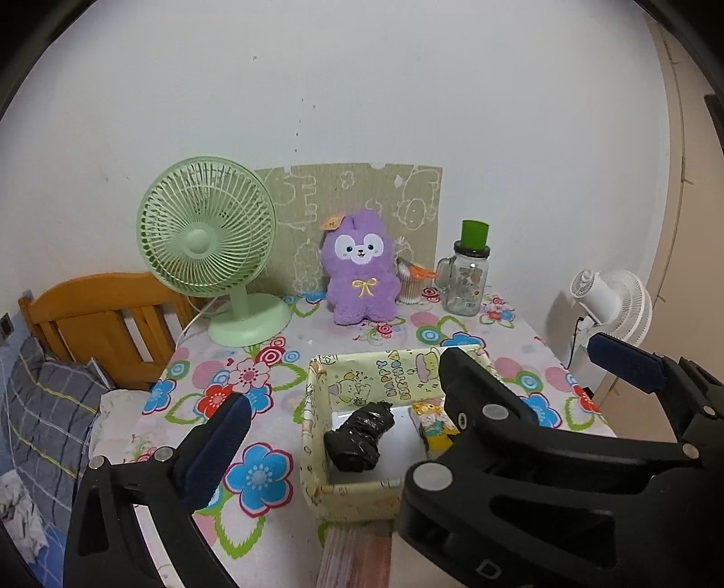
width across the purple plush toy - 13 cm
closest between the small cartoon-printed soft pack and the green lid - the small cartoon-printed soft pack
camera depth of the cartoon-printed open box - 25 cm
shallower of the purple plush toy and the green desk fan - the green desk fan
